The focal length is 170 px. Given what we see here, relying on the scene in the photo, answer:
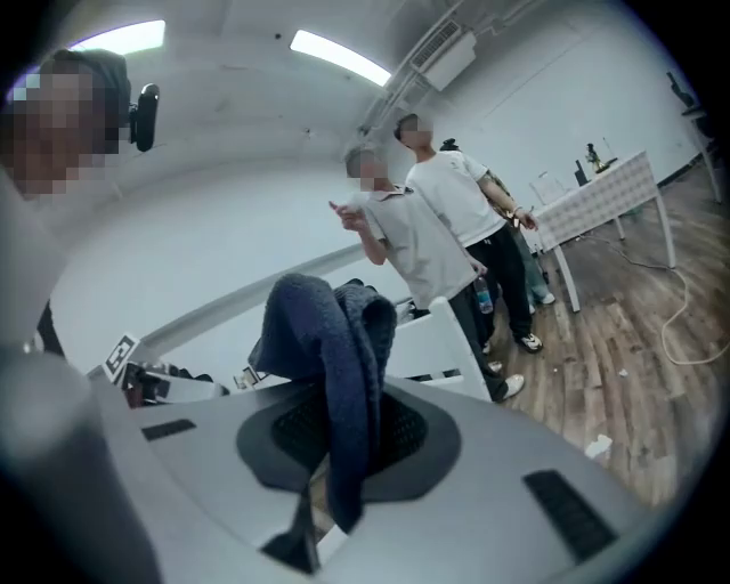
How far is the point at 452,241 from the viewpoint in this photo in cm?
72.0

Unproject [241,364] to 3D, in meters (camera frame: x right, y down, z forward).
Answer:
(-0.939, 0.577, 1.162)

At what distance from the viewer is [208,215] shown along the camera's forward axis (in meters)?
1.23

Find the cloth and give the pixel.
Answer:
(327, 340)

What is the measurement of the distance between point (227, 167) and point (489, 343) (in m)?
3.17

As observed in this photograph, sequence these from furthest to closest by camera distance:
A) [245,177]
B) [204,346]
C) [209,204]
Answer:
[245,177]
[209,204]
[204,346]

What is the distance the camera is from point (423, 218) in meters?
0.72

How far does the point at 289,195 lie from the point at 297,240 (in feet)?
2.07

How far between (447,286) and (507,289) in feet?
1.89

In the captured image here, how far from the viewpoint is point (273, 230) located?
5.029ft

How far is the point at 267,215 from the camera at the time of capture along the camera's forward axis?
1548 mm

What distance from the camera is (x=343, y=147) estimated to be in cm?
228.1

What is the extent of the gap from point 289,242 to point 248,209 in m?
0.56

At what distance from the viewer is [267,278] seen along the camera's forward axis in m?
1.39

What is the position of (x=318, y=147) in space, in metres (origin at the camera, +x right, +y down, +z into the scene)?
(-0.596, -2.122, 2.073)

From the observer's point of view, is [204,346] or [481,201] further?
[204,346]

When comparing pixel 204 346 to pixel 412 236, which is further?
pixel 204 346

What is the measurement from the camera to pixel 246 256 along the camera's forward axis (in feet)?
4.39
